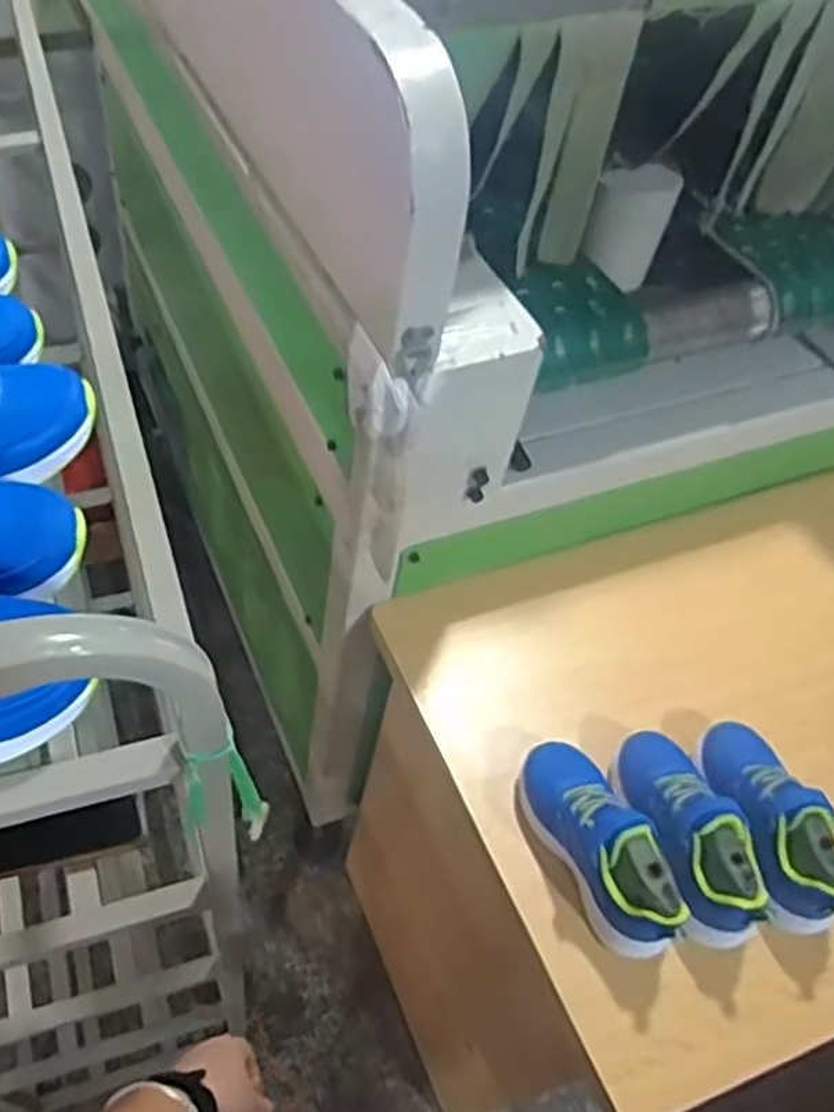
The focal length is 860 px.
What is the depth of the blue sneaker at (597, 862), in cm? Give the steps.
Opposite edges: (538, 744), (664, 951)
Real span parallel to the image plane ≈ 19.3 cm
Apparent span = √((664 − 538)² + (951 − 744)²) = 242 px
Depth = focal length × real span / apparent span = 860 × 19.3 / 242 = 68.6 cm
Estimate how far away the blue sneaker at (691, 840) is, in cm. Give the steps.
Opposite edges: (644, 730), (744, 943)
Real span parallel to the image plane ≈ 19.1 cm
Apparent span = √((744 − 644)² + (943 − 730)²) = 235 px
Depth = focal length × real span / apparent span = 860 × 19.1 / 235 = 69.9 cm
